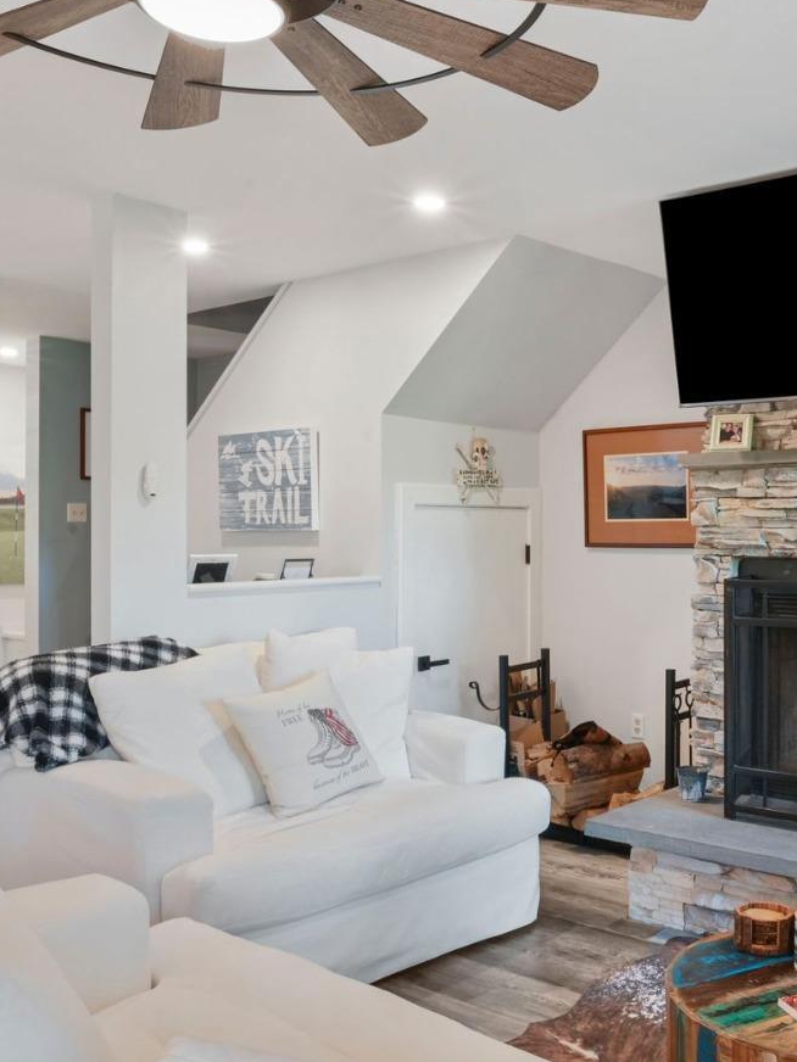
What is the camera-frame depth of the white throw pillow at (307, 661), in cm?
359.6
